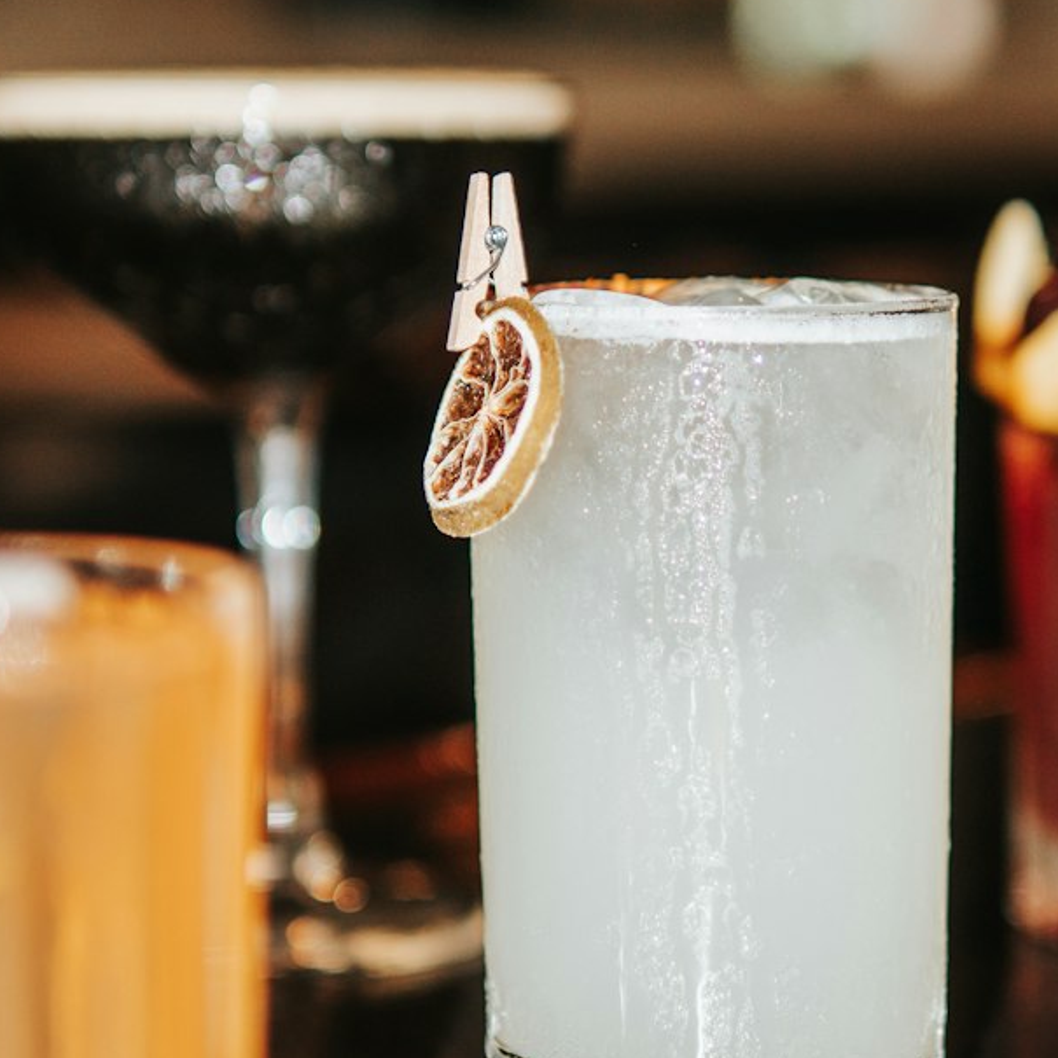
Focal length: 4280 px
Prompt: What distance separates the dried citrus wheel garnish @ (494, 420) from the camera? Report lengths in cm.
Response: 62 cm

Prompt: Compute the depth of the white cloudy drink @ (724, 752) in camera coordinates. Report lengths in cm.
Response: 62 cm

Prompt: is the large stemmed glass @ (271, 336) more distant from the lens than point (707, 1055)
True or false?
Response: true

